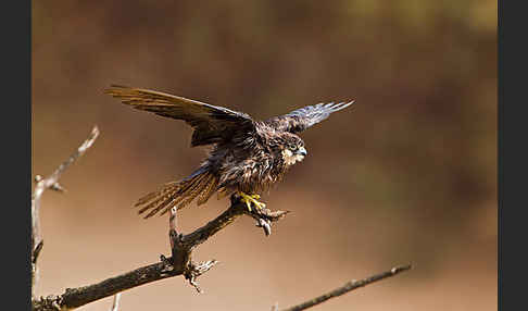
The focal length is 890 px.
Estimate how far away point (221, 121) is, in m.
2.084
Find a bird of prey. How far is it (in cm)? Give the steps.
Location: (230, 150)
Opposite edges: (104, 91), (352, 102)
Apparent span = √((352 - 104)² + (102 - 91)²) = 248 px
Real span ≈ 58.0 cm
Depth = focal length × real span / apparent span = 890 × 58.0 / 248 = 208.1 cm
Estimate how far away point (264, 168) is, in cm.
209.0
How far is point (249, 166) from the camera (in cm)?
206.9
